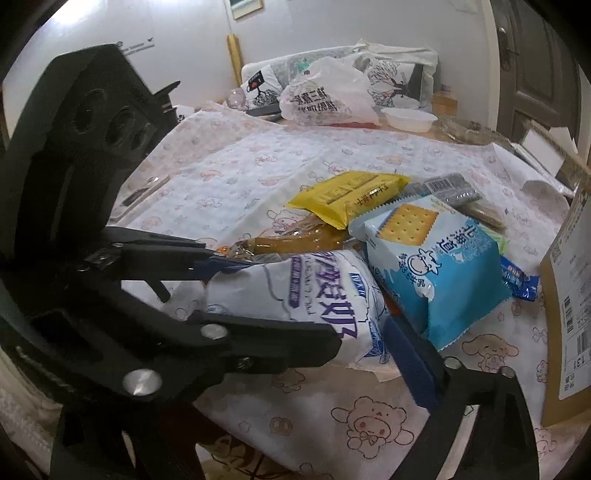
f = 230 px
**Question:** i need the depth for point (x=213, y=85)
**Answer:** The depth is 66.5 inches.

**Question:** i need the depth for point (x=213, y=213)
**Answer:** The depth is 10.2 inches.

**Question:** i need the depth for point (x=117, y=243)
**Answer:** The depth is 3.7 inches.

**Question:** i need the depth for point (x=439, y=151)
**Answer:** The depth is 12.5 inches.

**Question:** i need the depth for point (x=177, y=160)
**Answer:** The depth is 17.9 inches.

